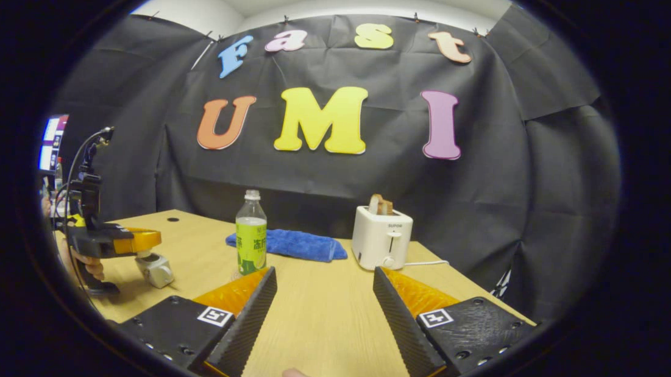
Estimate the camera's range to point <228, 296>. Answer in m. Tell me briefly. Depth: 0.086 m.
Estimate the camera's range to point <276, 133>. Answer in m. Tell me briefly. Depth: 0.766 m.
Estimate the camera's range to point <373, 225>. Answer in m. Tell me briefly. Depth: 0.466 m.
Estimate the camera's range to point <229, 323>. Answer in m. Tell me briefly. Depth: 0.056 m.
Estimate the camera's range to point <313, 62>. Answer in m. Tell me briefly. Depth: 0.764 m.
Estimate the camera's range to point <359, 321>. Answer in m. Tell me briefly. Depth: 0.256 m.
